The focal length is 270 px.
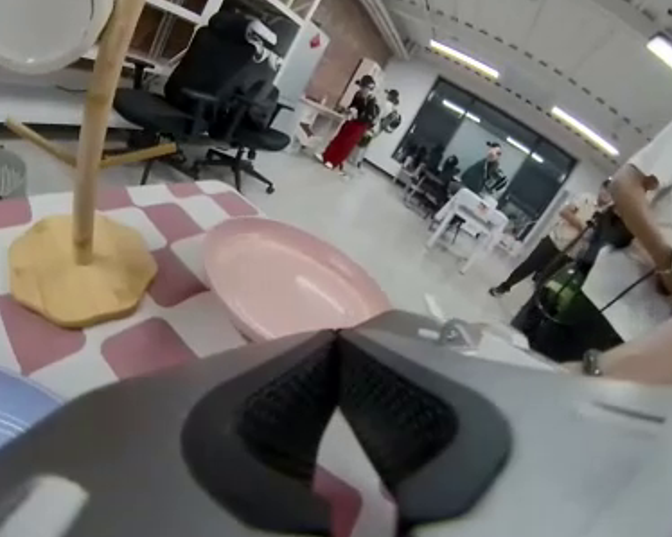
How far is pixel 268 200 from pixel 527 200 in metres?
5.055

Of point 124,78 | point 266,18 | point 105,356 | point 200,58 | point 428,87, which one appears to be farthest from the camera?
point 428,87

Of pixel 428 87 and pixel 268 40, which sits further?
pixel 428 87

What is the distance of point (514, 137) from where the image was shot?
13.968 ft

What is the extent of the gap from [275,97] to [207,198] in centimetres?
172.5

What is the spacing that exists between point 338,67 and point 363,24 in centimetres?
85.1

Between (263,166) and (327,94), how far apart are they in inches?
94.50

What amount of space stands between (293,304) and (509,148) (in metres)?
5.721

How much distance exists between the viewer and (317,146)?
144.13 inches

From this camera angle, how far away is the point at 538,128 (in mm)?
4038

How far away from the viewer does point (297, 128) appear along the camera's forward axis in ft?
10.095

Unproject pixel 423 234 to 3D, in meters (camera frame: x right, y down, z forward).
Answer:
(1.132, -0.416, 3.420)

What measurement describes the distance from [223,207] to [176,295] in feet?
0.706

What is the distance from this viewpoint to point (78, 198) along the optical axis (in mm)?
173

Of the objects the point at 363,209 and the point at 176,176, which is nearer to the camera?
the point at 176,176

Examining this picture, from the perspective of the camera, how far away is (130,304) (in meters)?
0.224

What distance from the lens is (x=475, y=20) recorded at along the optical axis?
2.373m

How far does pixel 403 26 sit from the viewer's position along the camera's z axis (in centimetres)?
339.0

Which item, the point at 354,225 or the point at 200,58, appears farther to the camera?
the point at 354,225

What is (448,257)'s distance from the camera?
3169 millimetres

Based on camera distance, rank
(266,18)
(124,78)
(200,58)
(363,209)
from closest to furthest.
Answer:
(200,58), (124,78), (266,18), (363,209)

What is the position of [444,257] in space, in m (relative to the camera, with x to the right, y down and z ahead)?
(1.271, -0.094, 3.089)

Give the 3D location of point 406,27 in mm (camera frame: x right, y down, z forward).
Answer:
(1298, -4058, 3399)
